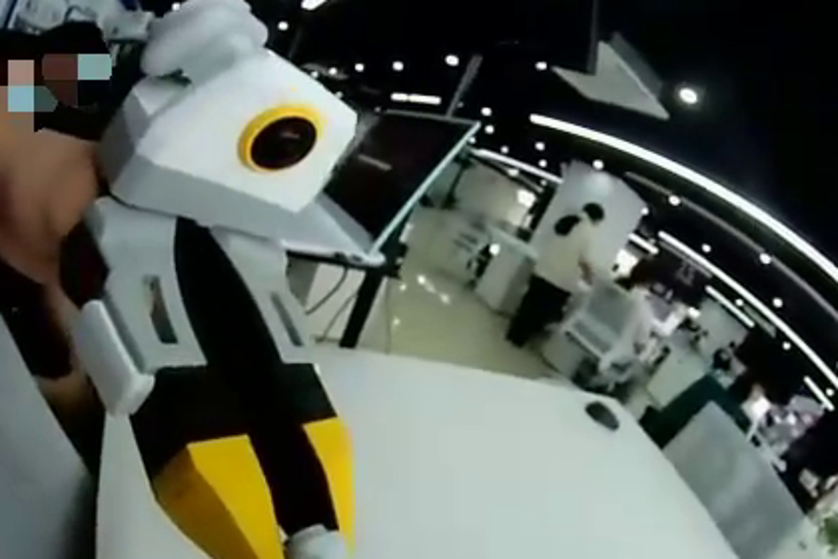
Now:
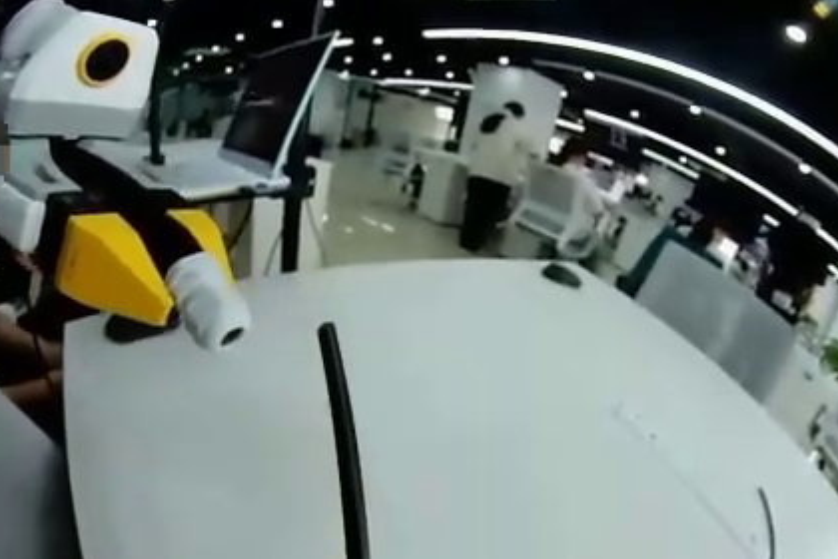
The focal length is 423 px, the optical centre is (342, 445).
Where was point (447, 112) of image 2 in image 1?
[529, 198]
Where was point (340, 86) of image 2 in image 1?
hidden
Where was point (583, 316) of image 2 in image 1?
[611, 464]
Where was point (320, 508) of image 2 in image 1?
out of view
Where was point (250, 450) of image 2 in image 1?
hidden
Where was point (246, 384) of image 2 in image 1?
hidden
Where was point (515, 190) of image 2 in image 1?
[574, 298]
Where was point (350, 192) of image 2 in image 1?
[416, 252]
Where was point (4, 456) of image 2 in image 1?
[37, 473]
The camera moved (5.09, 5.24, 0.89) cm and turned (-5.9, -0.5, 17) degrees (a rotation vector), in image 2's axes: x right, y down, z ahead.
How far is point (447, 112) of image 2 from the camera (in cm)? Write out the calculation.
In image 1: (529, 198)
Lens distortion: too large to triangulate
Depth ≈ 401.0 cm
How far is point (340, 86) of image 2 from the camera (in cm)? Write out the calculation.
In image 1: hidden, so can't triangulate
Depth ≈ 384.6 cm
